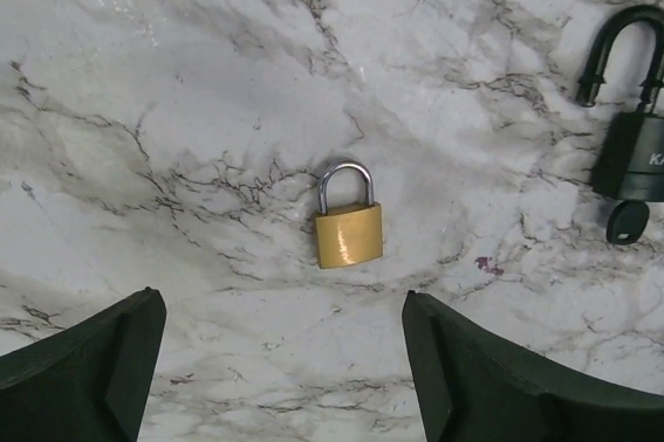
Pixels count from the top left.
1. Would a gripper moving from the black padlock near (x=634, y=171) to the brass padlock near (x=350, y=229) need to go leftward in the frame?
Yes.
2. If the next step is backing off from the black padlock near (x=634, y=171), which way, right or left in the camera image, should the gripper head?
Left.
